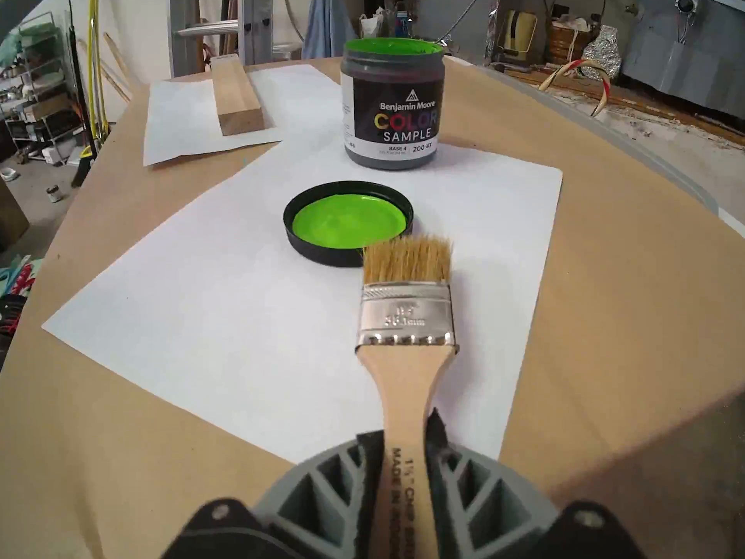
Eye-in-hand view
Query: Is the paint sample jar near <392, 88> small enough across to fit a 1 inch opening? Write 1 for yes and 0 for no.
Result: 0
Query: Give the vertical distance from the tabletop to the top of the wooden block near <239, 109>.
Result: 0.6 inches
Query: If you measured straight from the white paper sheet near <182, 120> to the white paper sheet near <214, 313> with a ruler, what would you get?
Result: 11.3 inches
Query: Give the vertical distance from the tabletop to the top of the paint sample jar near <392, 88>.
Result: 2.9 inches
